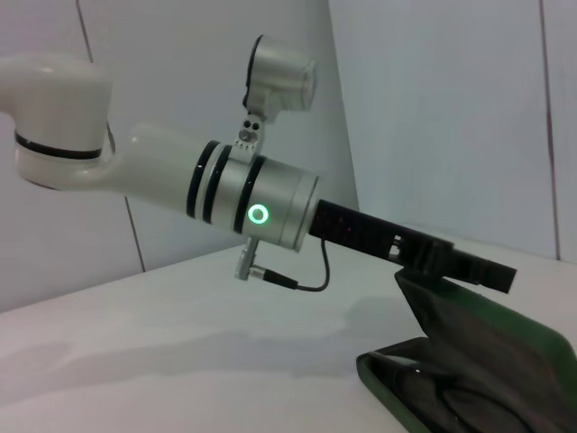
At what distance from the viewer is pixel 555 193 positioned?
1.810 feet

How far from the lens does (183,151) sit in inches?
13.65

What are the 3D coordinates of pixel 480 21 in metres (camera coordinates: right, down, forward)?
(0.192, -0.204, 0.573)

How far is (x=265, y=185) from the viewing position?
1.120 ft

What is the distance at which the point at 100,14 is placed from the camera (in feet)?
2.288

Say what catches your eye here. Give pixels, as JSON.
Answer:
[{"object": "glasses", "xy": [449, 398]}, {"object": "case", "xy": [504, 352]}]

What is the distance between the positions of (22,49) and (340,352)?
1.713 ft

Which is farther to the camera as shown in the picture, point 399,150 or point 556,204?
point 399,150

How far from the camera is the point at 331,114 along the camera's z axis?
0.889 meters

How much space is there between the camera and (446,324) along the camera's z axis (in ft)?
1.195

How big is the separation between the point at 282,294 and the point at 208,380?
0.179 m

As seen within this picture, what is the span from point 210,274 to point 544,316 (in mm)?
414

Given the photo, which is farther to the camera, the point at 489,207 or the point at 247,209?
the point at 489,207

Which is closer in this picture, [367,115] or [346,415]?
[346,415]

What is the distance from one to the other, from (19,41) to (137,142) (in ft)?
1.386

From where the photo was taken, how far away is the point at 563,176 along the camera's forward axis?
534 millimetres

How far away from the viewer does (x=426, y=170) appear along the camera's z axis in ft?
2.389

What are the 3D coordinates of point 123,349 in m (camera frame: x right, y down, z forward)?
(-0.171, 0.131, 0.546)
